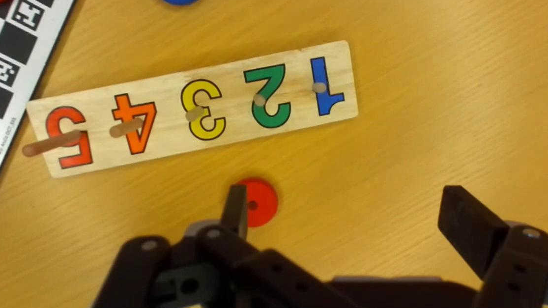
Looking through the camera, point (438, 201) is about 11.2 in away.
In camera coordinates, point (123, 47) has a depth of 9.5 in.
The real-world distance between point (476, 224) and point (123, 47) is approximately 8.9 in.
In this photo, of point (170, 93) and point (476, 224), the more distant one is point (170, 93).
